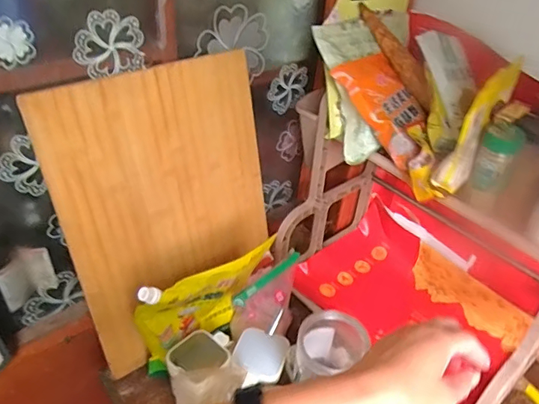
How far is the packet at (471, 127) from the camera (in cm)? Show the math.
Opposite edges: (515, 60), (443, 191)
True size ≈ 18.1 cm
Size in pixels = √((515 - 443)² + (191 - 60)²) = 149 px
Focal length ≈ 460 px
Depth = focal length · true size / size in pixels = 460 · 18.1 / 149 = 55.9 cm
